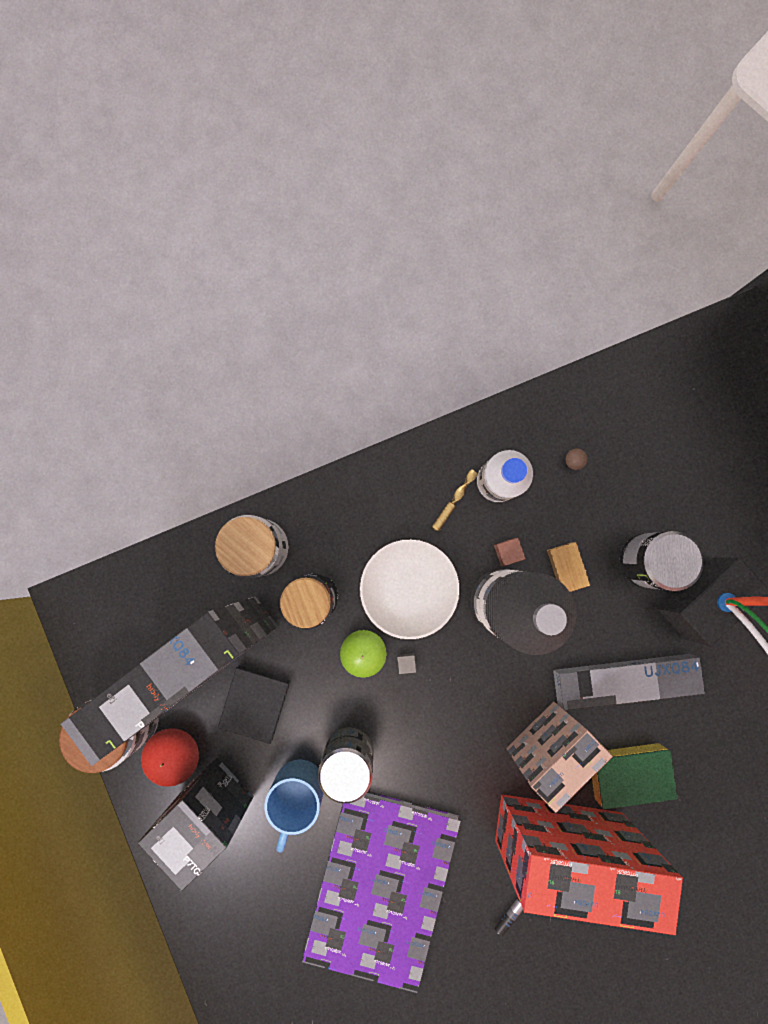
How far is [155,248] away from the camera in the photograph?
183.9cm

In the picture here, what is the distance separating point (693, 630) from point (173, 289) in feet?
4.543

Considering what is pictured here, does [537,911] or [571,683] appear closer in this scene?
[537,911]

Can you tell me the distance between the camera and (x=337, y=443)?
5.955 ft

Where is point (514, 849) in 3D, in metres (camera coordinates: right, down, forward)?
(0.155, 0.401, 0.937)

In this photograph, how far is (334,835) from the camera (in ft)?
3.460

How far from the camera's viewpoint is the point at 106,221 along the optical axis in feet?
6.044

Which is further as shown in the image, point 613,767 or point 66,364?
point 66,364

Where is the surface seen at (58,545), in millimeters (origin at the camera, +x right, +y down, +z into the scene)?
(-744, 77, 1800)

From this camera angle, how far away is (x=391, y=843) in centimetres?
104.0

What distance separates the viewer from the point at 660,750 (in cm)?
103.3

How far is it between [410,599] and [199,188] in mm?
1259

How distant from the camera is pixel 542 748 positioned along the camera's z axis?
3.152ft

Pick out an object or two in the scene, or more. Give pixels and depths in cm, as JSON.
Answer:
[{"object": "box", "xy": [197, 824], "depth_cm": 87.9}]

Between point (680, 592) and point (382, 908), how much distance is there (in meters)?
0.576

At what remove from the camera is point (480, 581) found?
3.451 feet

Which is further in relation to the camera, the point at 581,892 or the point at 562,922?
the point at 562,922

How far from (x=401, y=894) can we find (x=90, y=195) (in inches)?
64.78
